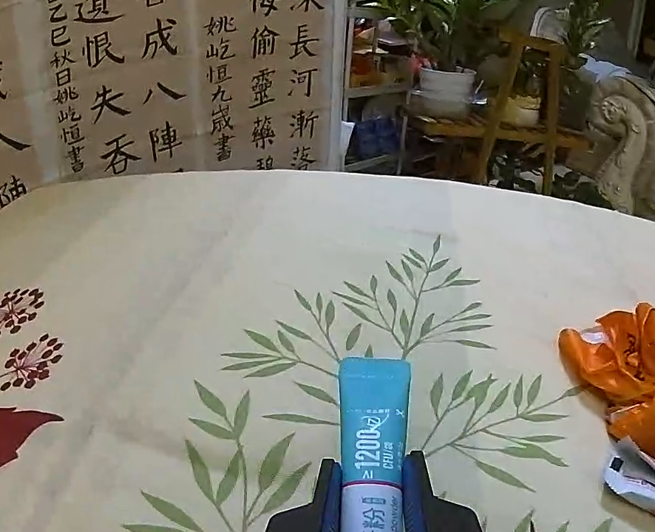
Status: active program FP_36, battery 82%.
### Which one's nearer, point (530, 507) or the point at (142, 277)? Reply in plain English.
Point (530, 507) is closer to the camera.

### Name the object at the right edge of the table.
A crumpled orange wrapper

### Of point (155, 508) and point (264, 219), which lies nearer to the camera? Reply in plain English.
Point (155, 508) is in front.

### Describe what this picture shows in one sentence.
A gripper holds a slim blue packet over a cream tablecloth with a leaf pattern, with crumpled wrappers to the right and Chinese calligraphy and potted plants in the background.

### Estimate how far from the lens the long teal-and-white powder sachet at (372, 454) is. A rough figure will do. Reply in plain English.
0.12m.

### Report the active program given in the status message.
The active program is FP_36.

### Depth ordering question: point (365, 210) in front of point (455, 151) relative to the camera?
Yep

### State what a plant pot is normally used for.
It is used to hold soil and grow a plant.

